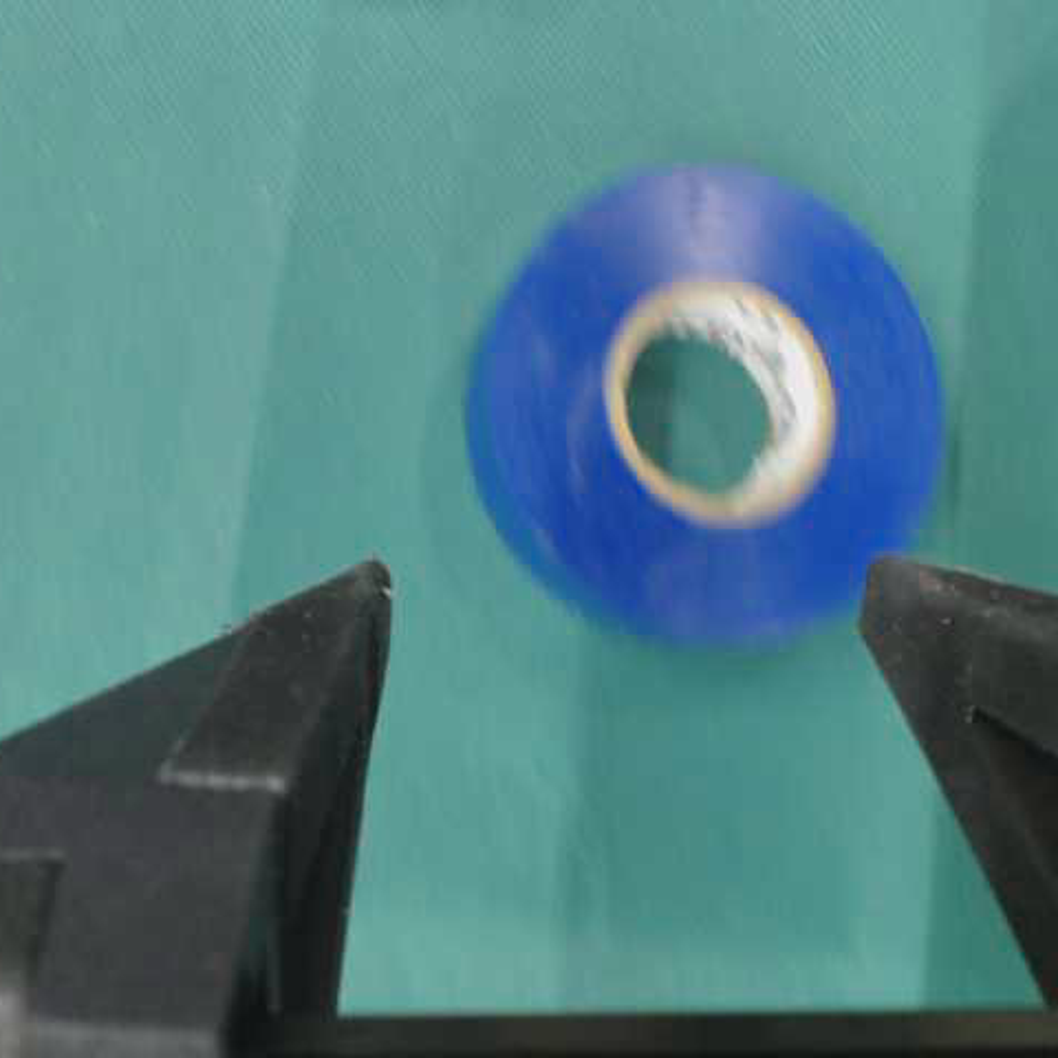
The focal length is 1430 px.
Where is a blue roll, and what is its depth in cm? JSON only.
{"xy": [556, 472], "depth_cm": 22.1}
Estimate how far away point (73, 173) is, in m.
0.233
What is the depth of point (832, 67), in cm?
25.4
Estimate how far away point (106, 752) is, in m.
0.093
